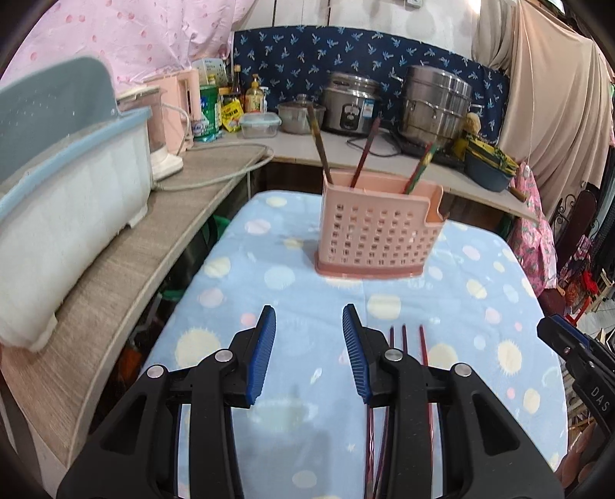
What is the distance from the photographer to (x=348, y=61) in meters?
0.842

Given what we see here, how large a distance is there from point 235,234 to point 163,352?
0.243 m

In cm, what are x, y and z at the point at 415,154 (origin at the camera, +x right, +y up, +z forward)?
(40.4, 35.5, 77.7)

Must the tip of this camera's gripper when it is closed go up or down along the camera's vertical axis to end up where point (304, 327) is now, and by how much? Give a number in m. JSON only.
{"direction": "down", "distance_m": 0.065}

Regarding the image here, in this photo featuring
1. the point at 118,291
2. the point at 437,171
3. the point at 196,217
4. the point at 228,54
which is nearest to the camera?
the point at 118,291

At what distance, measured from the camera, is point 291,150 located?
0.681 metres

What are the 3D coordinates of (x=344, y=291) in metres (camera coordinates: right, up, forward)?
(0.053, -0.062, 0.336)

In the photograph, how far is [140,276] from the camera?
24.4 cm

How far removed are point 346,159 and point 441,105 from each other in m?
0.424

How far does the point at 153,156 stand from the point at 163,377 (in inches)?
21.18

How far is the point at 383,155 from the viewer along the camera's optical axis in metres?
0.725

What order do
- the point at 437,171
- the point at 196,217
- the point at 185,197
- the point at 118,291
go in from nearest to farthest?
the point at 118,291 → the point at 196,217 → the point at 185,197 → the point at 437,171

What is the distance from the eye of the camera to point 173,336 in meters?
0.257

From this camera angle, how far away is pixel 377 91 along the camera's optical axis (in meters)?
0.764

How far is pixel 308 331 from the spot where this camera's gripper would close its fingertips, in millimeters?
170

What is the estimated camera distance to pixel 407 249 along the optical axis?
0.331 metres

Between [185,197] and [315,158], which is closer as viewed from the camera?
[185,197]

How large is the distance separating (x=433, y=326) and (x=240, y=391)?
0.314 metres

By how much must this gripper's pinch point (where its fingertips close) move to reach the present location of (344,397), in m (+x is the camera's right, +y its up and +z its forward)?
(0.041, -0.130, 0.092)

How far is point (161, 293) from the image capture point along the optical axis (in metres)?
0.456

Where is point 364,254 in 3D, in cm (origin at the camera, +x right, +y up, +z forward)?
(8.1, -0.8, 33.1)

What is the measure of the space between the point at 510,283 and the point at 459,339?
23.3 cm

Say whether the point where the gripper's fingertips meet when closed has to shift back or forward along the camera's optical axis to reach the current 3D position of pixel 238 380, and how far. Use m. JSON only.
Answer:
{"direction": "back", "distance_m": 0.065}

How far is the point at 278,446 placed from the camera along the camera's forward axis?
176mm

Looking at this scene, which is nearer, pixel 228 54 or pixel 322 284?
pixel 322 284

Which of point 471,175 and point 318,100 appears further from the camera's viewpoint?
point 318,100

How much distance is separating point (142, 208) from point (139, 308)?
195 mm
